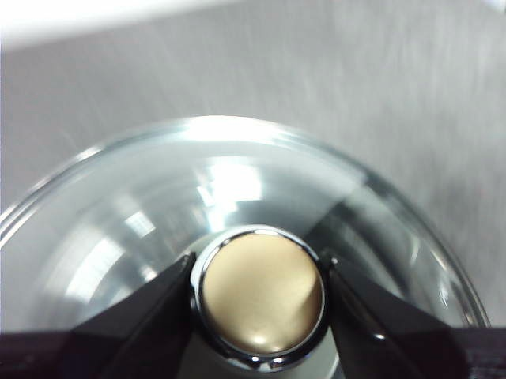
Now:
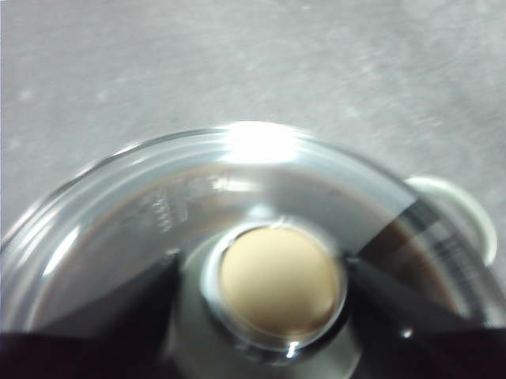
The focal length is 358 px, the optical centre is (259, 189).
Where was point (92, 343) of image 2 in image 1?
on the gripper
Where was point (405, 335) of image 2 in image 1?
on the gripper
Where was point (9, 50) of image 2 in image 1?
out of view
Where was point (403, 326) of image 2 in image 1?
on the gripper
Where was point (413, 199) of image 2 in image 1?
moved
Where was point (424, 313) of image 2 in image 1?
on the gripper
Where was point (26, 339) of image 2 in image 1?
on the gripper
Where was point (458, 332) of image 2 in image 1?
on the gripper
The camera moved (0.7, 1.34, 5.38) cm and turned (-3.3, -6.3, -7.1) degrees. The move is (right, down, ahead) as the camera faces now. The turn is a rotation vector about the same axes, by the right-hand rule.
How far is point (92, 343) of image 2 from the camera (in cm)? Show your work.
Match in image 1: it moves with the camera, so can't triangulate
Depth ≈ 7.5 cm
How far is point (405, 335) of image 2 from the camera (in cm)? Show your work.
Match in image 1: it moves with the camera, so can't triangulate
Depth ≈ 8.5 cm
